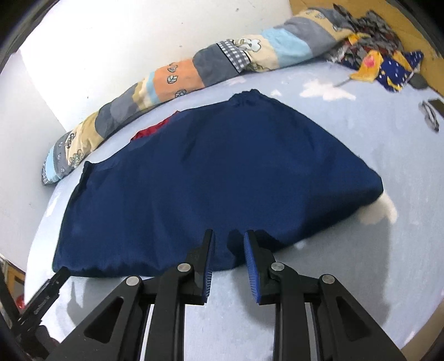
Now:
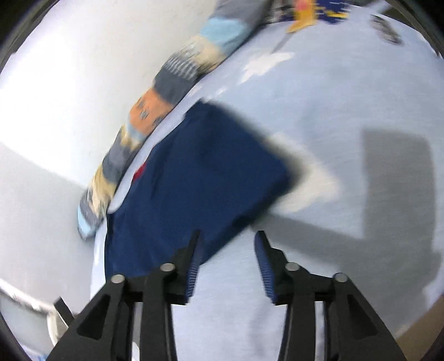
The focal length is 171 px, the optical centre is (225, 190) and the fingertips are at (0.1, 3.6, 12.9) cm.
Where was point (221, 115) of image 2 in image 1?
[294, 111]
